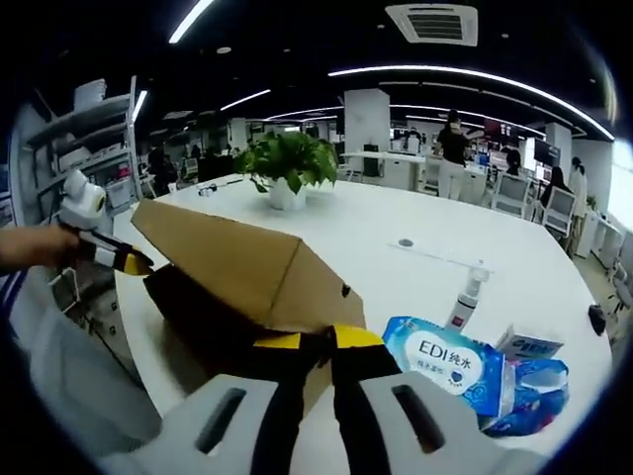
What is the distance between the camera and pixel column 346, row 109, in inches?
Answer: 198in
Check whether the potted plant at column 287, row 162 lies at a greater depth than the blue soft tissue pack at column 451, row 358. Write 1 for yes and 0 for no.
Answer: 1
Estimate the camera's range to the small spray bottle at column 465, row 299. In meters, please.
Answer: 0.20m
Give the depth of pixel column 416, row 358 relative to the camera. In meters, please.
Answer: 0.18m
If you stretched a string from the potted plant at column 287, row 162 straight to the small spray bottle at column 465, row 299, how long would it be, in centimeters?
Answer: 60cm
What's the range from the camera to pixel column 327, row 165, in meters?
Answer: 0.69m
